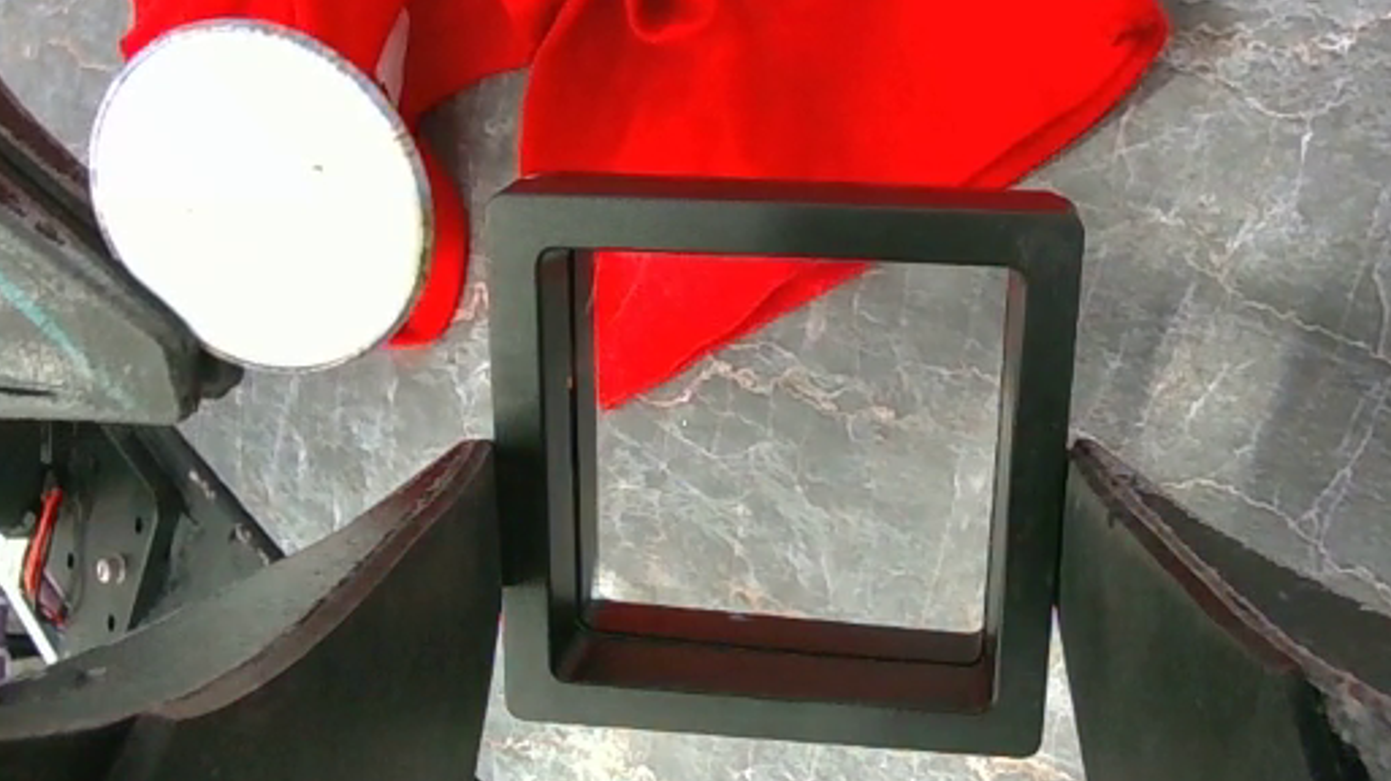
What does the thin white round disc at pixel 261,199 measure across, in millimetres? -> Approx. 42 mm
